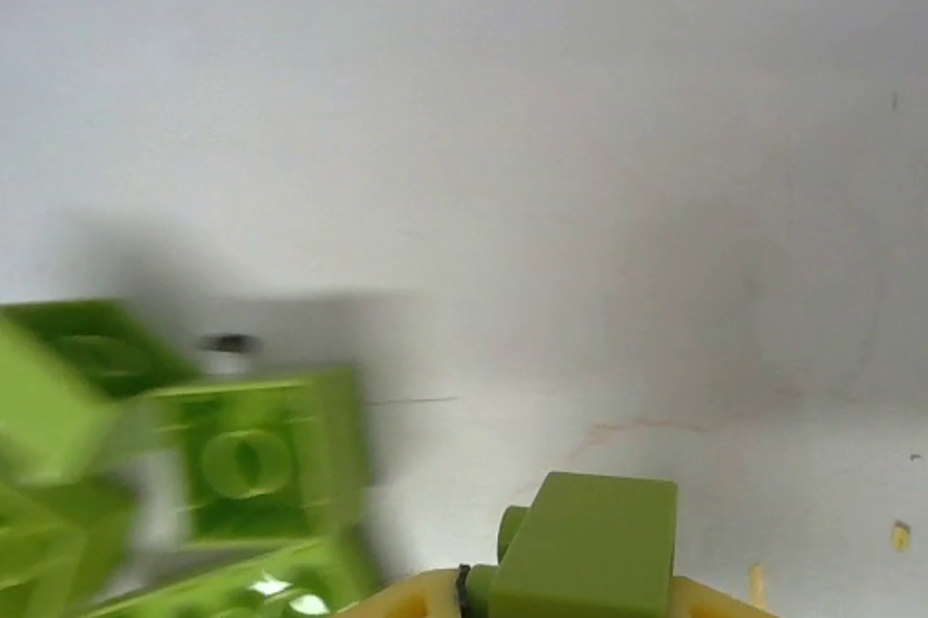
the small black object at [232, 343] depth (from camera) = 15.7 cm
